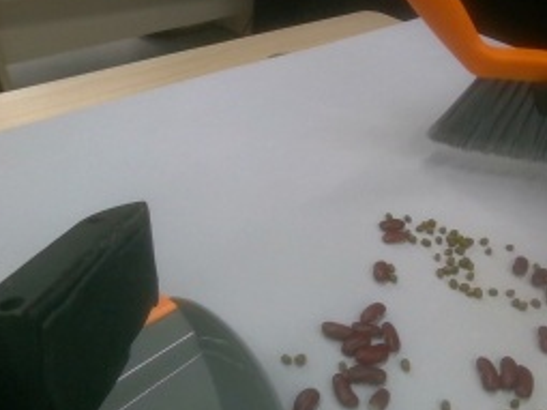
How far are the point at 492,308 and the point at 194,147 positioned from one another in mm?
227

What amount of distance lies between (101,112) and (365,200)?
8.60 inches

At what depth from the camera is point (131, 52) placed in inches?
66.79

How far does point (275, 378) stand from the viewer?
21.0 centimetres

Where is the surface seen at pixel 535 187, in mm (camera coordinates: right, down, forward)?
(196, -13, 331)

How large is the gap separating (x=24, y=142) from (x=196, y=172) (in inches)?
4.87

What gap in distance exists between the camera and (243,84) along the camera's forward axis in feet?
1.41

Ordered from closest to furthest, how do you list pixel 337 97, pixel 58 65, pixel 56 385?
pixel 56 385, pixel 337 97, pixel 58 65

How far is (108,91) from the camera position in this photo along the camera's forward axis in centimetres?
44.3

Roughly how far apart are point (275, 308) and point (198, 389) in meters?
0.06

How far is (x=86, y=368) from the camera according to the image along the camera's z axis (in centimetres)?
7.1

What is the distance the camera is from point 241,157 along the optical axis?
340 millimetres

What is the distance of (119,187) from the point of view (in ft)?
1.01

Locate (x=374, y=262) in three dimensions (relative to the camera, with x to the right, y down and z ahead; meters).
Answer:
(0.059, 0.033, 0.266)

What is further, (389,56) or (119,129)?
(389,56)

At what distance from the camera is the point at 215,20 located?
1.88m

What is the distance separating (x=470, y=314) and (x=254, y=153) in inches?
7.32

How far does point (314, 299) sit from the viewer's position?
9.63 inches

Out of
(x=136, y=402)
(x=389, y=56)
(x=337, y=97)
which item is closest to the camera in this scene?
(x=136, y=402)

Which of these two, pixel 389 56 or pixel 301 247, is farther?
pixel 389 56

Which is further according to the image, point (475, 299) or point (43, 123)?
point (43, 123)

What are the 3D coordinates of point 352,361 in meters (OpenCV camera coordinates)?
(0.037, 0.073, 0.217)

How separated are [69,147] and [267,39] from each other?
0.32 meters
